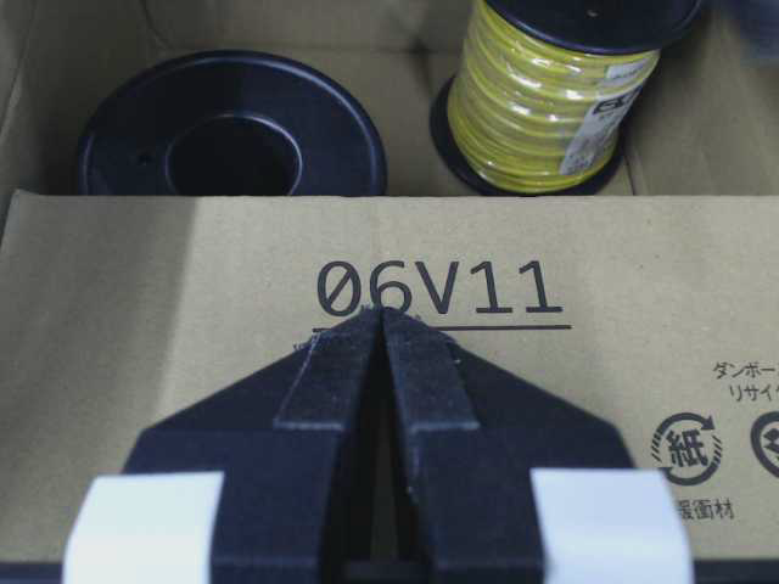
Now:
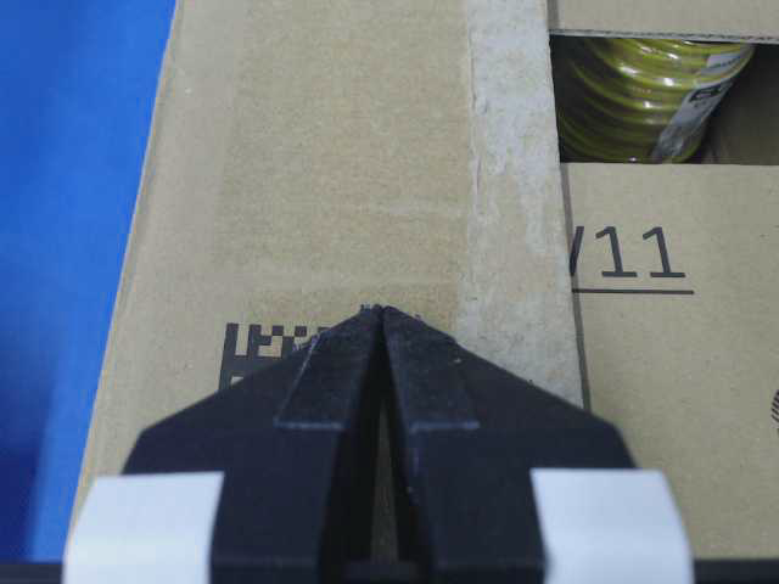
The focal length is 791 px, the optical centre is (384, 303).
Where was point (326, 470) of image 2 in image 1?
on the gripper
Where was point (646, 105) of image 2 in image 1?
[550, 118]
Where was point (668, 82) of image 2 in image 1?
[570, 94]
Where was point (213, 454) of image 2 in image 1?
on the gripper
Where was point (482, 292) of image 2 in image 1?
hidden
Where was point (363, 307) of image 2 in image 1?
moved
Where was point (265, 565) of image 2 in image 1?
on the gripper
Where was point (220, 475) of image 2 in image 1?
on the gripper
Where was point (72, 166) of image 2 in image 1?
out of view
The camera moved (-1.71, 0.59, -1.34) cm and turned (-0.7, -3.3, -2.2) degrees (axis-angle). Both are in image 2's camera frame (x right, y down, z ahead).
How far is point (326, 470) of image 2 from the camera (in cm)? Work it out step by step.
Match in image 1: it moves with the camera, so can't triangulate
Estimated depth ≈ 8.9 cm
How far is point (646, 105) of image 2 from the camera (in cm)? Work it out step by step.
Match in image 1: (550, 118)
Lens distortion: small
Without the rotation = (550, 118) rotated by (0.7, 3.3, 2.2) degrees = (606, 113)
Parallax in x = 606 - 646 = -40 px
Pixels from centre = 606 - 384 = 222 px
Depth = (focal length × move right - pixels from centre × move ahead) / parallax = (791 × (-1.71) - 222 × (-1.34)) / (-40) = (-1352.61 - (-297.48)) / (-40) = -1055.13 / (-40) = 26.4 cm
